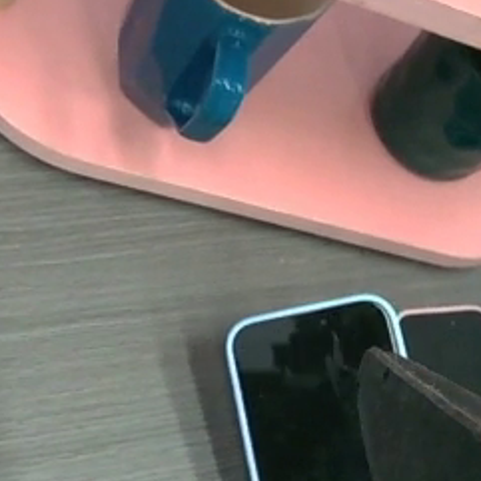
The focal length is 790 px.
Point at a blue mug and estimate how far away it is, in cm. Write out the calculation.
Location: (186, 60)
Edges: (124, 17), (267, 73)
Apparent size = sqrt((267 - 124)^2 + (73 - 17)^2) = 154 px
Physical size ≈ 7.5 cm
Depth = focal length * physical size / apparent size = 790 * 7.5 / 154 = 38.5 cm
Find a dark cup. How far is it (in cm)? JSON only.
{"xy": [456, 110], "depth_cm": 41.4}
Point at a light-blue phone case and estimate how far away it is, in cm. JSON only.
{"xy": [326, 472], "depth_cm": 39.9}
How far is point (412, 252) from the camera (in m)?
0.456
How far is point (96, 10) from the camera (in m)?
0.435
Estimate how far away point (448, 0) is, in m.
0.279
